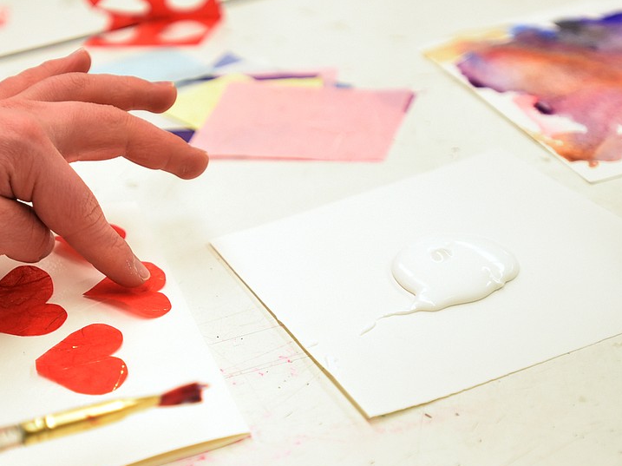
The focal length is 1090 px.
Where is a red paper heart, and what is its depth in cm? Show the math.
Pixel: (86, 361)
Endpoints: (36, 368), (119, 358)
Span in pixels = sqrt((119 - 36)^2 + (368 - 358)^2) = 84 px
Actual span: about 3.3 cm
Depth = focal length * actual span / span in pixels = 1090 * 3.3 / 84 = 42.8 cm
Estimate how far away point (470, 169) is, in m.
0.518
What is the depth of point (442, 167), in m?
0.523
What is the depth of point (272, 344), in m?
0.437
